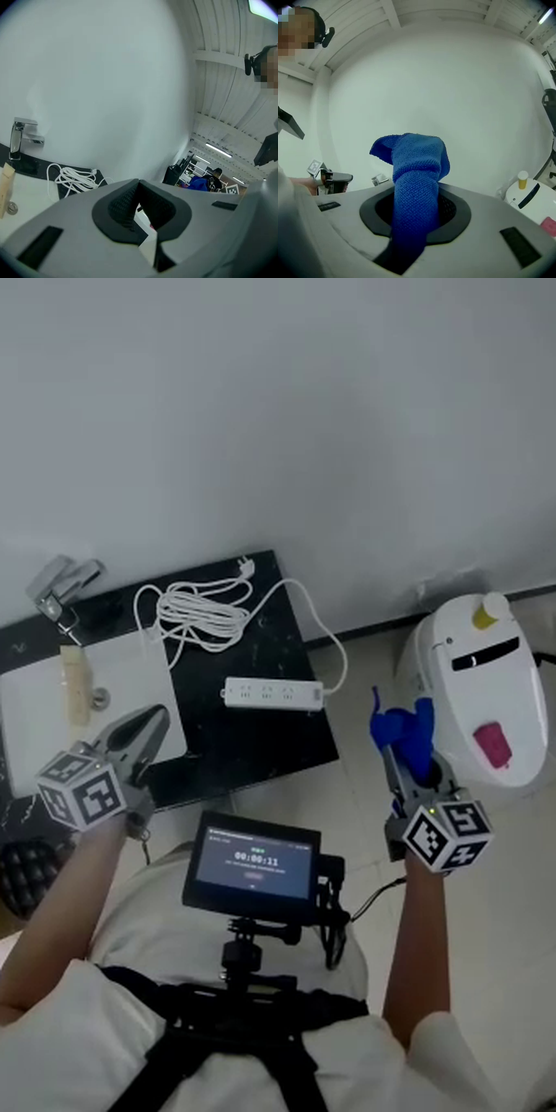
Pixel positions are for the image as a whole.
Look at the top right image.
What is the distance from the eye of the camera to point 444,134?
68.3cm

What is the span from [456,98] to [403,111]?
0.50 metres

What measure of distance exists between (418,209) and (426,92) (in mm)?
815

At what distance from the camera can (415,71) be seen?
27.95 inches

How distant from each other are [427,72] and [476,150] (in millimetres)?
912

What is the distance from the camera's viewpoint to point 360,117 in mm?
784

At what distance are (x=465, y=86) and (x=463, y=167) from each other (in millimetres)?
794

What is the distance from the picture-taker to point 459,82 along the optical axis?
66.6cm

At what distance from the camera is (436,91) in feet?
2.27

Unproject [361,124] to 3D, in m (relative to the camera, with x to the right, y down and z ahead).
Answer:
(-0.598, -0.155, 0.783)

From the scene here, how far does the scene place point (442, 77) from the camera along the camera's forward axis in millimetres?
682

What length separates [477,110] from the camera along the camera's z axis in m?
0.65

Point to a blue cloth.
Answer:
(417, 162)

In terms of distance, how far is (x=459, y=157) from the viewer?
67.4cm

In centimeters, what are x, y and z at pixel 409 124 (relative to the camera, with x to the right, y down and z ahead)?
(-6.9, -12.6, 71.4)
